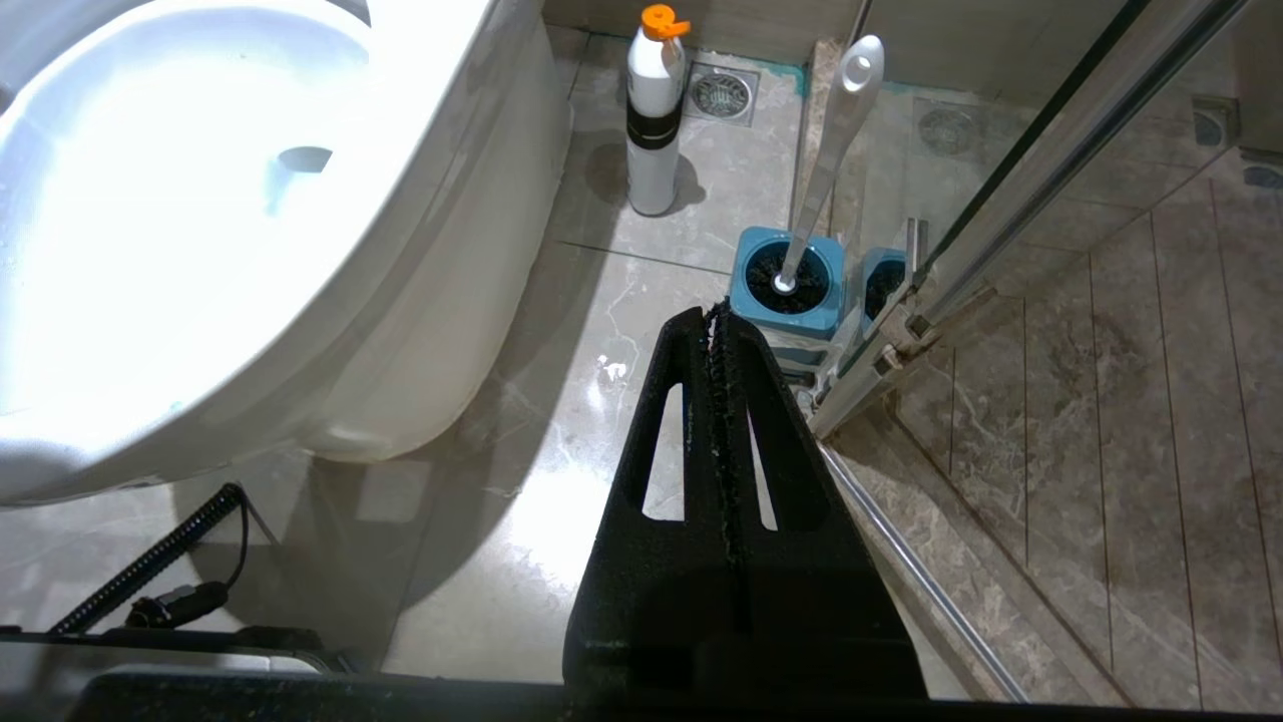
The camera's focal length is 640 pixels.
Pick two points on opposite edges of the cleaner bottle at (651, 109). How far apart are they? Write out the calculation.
True span ≈ 5.6 cm
Opposite edges: (627, 107), (680, 112)
Span in pixels = √((680 − 627)² + (112 − 107)²) = 53 px
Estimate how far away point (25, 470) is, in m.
0.29
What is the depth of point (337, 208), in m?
0.36
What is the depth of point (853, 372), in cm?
52.9
